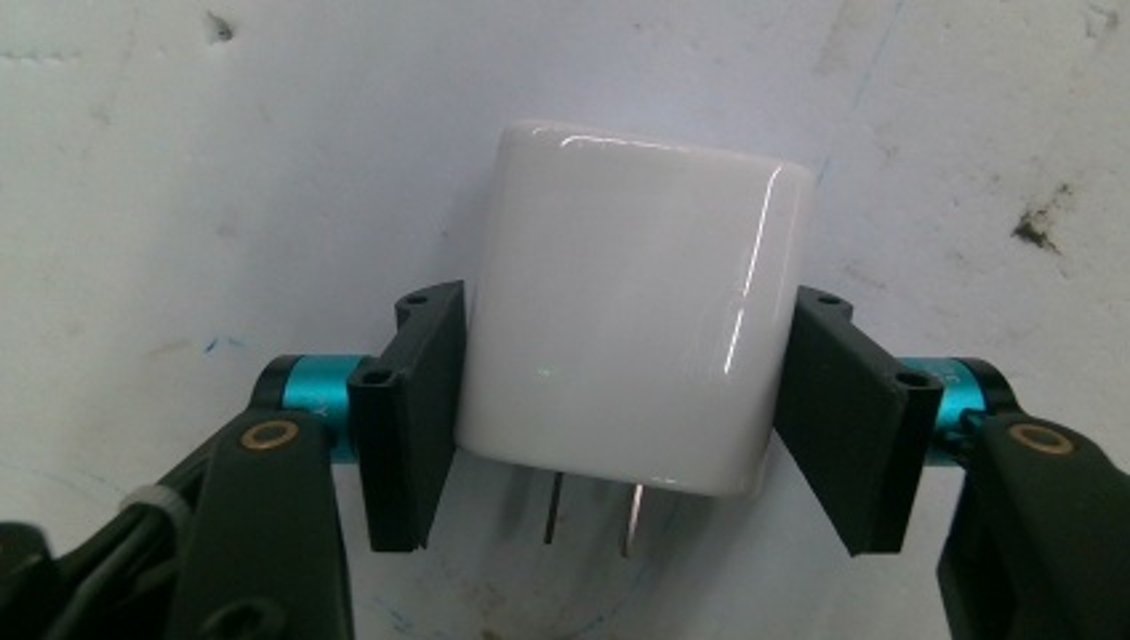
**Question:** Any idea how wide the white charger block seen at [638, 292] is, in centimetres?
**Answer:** approx. 4.2 cm

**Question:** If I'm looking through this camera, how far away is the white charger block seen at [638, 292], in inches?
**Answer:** approx. 3.0 in

